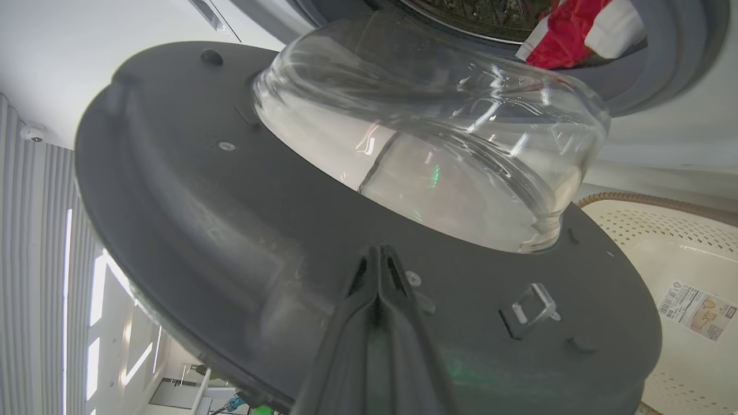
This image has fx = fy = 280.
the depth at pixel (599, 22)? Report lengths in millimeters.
242mm.

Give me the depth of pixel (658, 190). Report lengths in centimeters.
35.1cm.

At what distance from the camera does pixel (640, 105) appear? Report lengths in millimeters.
229mm.

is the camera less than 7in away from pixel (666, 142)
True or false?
False.

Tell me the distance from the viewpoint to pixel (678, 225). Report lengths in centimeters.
38.1cm.

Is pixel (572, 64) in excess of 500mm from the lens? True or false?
False.

